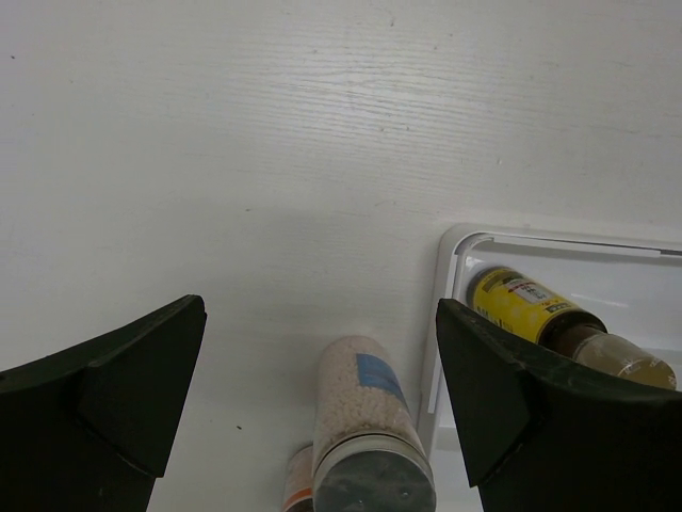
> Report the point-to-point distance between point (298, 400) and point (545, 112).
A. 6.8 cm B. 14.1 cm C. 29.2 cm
C
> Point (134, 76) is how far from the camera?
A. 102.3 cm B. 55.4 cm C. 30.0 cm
C
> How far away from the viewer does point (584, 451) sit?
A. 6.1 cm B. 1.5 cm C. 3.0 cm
A
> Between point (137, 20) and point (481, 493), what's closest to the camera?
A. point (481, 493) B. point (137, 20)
A
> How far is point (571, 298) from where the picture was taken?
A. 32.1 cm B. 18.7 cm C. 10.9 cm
A
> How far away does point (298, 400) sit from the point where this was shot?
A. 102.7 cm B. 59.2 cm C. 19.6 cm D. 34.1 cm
D
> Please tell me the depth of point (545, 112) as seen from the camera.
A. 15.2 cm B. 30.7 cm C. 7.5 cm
B
